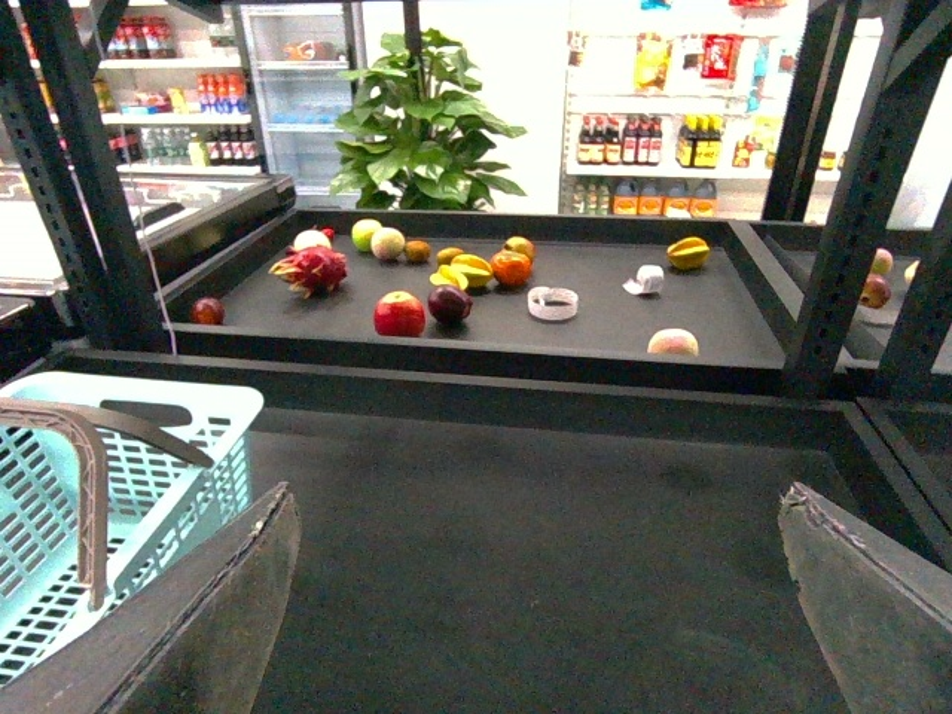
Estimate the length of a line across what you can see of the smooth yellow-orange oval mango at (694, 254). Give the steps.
Physical span ≈ 9.8 cm
Edges: (667, 254), (710, 254)
Apparent span = 710 - 667 = 43 px
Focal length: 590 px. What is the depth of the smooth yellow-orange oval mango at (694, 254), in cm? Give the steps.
Depth = focal length · physical span / apparent span = 590 · 9.8 / 43 = 134.5 cm
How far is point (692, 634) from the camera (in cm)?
56.7
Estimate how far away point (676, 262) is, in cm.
134.7
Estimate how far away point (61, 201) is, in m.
0.82
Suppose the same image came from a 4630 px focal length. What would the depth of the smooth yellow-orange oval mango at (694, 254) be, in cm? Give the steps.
Depth = focal length · physical span / apparent span = 4630 · 9.8 / 43 = 1055.2 cm
